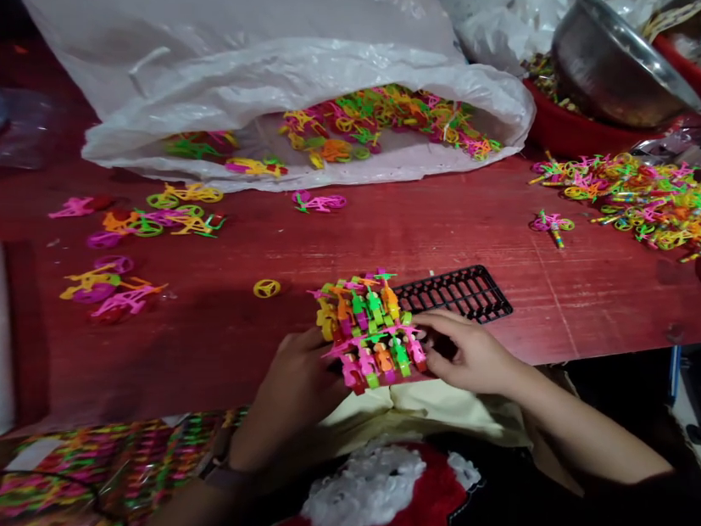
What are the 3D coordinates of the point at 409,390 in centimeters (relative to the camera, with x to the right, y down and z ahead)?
(9.3, 26.6, 42.6)

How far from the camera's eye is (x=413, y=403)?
1.319 ft

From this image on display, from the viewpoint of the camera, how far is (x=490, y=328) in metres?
0.33

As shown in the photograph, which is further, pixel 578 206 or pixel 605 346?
pixel 578 206

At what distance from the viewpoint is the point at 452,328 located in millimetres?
260

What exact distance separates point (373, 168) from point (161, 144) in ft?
1.05

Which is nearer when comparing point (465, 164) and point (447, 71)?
point (447, 71)

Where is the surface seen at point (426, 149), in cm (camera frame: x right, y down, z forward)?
(15.0, -30.7, 51.2)

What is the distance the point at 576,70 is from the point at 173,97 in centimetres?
52.4

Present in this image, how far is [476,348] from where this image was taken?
246mm

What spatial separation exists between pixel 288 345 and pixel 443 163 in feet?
1.53

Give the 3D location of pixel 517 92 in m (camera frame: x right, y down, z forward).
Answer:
(0.272, -0.388, 0.372)

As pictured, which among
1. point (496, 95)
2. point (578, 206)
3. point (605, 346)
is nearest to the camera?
point (605, 346)

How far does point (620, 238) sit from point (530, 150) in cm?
30.7

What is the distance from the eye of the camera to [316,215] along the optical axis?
1.493ft

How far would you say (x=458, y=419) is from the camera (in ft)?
1.13

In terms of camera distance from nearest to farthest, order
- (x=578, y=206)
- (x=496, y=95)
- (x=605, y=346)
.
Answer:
(x=605, y=346) < (x=496, y=95) < (x=578, y=206)

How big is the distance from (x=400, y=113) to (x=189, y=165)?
14.97 inches

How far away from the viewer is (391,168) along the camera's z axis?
49.0 centimetres

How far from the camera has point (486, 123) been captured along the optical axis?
530 millimetres

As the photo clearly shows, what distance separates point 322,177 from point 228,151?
17.4cm

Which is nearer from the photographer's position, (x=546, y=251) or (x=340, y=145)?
(x=546, y=251)

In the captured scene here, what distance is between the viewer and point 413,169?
483 millimetres
